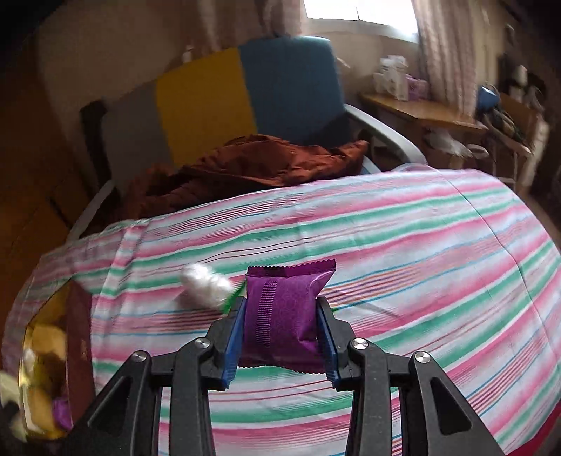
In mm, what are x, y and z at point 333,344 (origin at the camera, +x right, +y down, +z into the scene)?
(21, 38, 75)

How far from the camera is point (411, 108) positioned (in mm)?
666

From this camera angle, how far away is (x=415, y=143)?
70.7 cm

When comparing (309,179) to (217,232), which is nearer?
(217,232)

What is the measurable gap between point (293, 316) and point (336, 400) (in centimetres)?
13.2

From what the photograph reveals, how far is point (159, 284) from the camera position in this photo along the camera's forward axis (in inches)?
11.11

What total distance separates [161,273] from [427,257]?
1.256 feet

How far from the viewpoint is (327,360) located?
7.5 cm

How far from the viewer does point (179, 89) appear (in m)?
0.653

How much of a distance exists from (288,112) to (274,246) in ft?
2.281

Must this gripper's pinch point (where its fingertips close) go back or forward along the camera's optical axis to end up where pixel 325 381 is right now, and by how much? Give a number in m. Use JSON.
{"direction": "forward", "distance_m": 0.042}

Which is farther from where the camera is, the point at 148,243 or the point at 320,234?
the point at 148,243

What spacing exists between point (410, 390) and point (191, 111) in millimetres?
979

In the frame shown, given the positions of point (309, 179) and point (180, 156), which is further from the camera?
point (180, 156)

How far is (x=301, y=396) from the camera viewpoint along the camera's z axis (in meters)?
0.165

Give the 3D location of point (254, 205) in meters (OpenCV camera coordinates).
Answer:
(-0.043, -0.068, 0.365)

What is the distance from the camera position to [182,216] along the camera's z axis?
388 millimetres

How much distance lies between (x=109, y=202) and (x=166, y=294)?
0.994 metres

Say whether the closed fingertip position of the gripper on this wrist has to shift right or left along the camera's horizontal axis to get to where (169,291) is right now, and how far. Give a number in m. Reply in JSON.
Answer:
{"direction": "left", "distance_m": 0.155}

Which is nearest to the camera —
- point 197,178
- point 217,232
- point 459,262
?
point 459,262

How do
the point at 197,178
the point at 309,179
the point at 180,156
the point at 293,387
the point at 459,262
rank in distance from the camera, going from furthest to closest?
the point at 180,156 > the point at 197,178 > the point at 309,179 > the point at 459,262 > the point at 293,387

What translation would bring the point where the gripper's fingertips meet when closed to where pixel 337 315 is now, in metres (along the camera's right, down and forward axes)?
(0.061, 0.038, 0.087)

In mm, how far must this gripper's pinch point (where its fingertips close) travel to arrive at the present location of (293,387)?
108

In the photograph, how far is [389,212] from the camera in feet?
0.996

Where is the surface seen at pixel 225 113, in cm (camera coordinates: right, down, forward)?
(-21.4, -53.0, 72.7)

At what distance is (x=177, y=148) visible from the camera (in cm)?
79.3

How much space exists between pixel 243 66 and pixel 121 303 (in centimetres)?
88.7
